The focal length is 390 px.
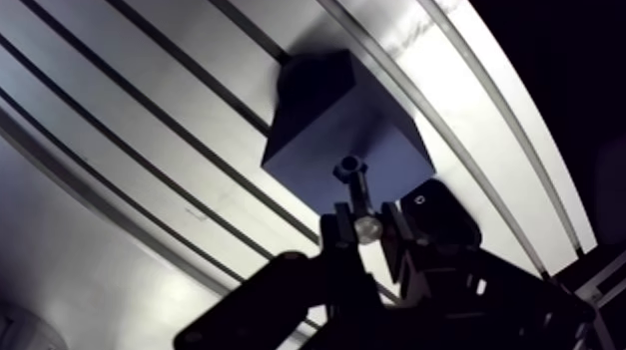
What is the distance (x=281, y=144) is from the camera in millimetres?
219

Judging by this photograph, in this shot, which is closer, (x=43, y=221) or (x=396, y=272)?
(x=396, y=272)

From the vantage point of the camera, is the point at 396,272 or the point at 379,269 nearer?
the point at 396,272

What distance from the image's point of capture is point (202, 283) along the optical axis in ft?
1.249

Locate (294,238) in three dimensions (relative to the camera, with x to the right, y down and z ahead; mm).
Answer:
(-17, 59, 350)

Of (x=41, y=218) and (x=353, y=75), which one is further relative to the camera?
(x=41, y=218)

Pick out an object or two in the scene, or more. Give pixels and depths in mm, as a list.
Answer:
- bolt (355, 193): 188 mm

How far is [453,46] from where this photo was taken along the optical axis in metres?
0.244

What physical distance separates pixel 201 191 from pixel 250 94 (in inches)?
4.06

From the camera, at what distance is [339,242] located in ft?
0.458

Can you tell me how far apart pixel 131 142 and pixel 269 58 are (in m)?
0.138

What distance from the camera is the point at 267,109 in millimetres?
277

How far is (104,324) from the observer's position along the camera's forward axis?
446 mm

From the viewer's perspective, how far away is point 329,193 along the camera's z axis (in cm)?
23.1

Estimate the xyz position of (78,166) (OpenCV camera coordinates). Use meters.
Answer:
(-0.220, -0.009, 0.312)

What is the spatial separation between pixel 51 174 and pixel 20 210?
0.088m

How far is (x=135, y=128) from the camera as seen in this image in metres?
0.288

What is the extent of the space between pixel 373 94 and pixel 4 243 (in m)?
0.473
